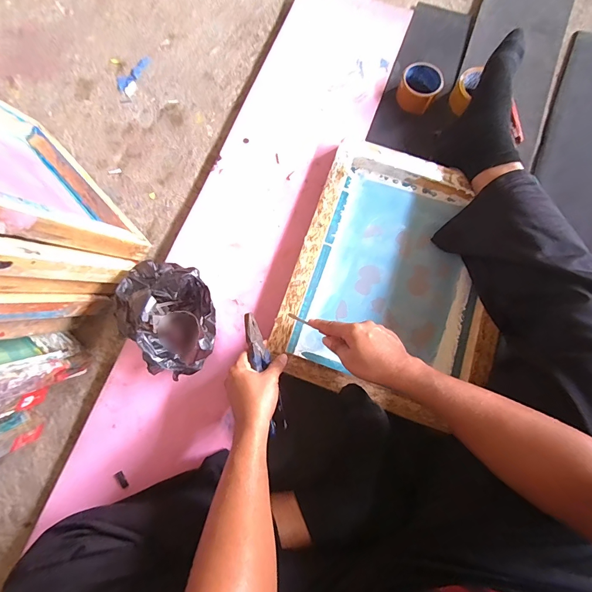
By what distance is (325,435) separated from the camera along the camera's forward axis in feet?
1.768

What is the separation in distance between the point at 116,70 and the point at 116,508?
842 mm

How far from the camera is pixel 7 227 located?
40.5 cm

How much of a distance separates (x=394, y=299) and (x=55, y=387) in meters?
0.620

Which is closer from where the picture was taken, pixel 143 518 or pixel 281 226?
pixel 143 518

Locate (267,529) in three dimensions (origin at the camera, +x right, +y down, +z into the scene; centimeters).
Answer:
(-3.2, 26.3, 38.7)

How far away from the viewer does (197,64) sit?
764 mm

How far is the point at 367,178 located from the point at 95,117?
0.582m

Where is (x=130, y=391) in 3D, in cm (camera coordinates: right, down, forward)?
(-28.3, 16.4, 58.8)

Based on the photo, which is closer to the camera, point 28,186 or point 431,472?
point 431,472

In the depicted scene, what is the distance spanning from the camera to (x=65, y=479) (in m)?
0.543

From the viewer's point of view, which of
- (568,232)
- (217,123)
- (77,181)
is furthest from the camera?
(217,123)

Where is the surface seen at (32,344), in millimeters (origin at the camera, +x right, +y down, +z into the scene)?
(-445, 82, 583)

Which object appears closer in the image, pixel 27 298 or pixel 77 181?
pixel 27 298

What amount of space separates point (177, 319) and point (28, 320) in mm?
212

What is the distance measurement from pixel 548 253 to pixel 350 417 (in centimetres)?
37.7

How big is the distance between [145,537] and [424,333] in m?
0.518

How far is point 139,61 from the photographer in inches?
29.81

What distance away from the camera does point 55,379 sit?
0.539 m

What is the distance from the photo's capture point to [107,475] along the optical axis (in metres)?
0.549

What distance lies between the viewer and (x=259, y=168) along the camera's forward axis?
0.692 m

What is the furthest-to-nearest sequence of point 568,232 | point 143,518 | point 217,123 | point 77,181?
point 217,123 > point 77,181 > point 568,232 > point 143,518

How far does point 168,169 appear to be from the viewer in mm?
707
